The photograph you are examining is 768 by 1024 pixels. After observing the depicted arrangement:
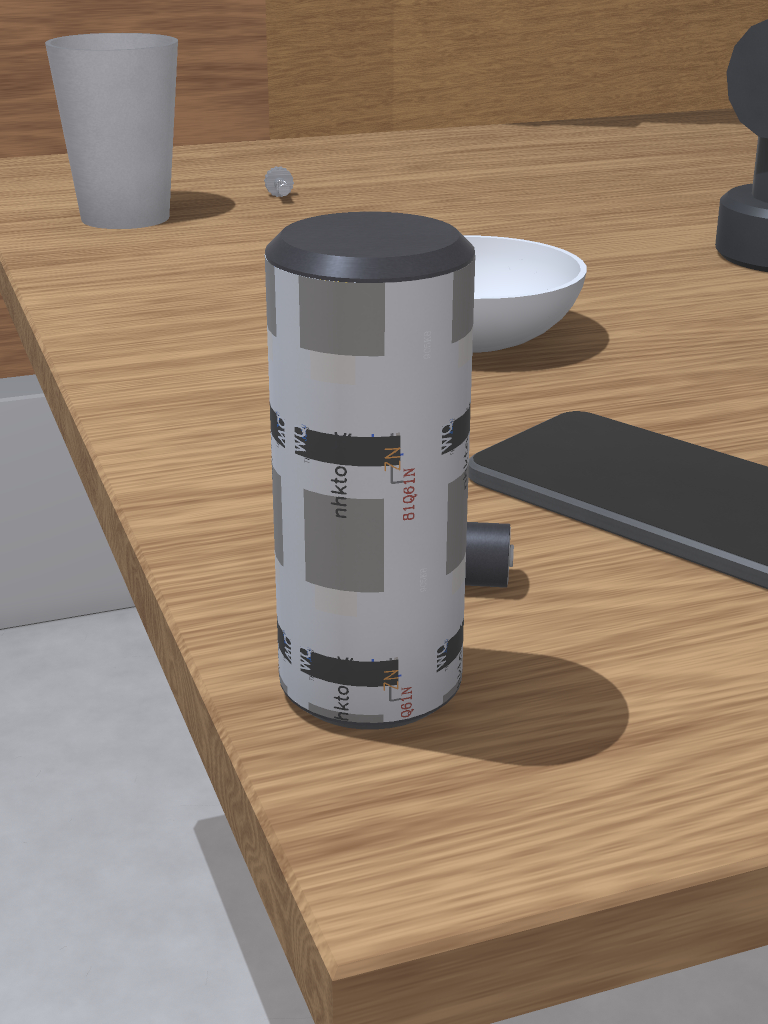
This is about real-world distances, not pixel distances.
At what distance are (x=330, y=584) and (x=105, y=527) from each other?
0.690 ft

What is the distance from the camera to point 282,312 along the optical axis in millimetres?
352

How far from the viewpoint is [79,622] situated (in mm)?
2197

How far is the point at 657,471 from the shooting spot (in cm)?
53.6

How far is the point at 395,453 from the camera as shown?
1.173ft

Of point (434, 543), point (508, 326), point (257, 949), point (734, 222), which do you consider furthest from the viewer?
point (257, 949)

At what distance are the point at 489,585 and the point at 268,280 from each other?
151 millimetres

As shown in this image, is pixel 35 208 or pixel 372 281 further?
pixel 35 208

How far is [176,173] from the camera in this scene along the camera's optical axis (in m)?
1.029

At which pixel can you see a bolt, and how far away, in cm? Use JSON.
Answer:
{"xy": [279, 181], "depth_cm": 94.9}

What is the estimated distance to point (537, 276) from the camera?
2.369 ft

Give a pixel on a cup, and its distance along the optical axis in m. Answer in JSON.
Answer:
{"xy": [117, 123], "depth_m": 0.852}

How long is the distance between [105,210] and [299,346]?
1.871 ft

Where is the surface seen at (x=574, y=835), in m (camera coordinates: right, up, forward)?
(0.047, -0.081, 0.356)

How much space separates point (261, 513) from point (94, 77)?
0.425 meters

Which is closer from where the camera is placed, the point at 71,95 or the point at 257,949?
the point at 71,95

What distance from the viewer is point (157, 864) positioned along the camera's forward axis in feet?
5.533

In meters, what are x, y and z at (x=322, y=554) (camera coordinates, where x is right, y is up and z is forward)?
(-0.016, -0.011, 0.372)

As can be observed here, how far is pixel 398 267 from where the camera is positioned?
1.113 ft
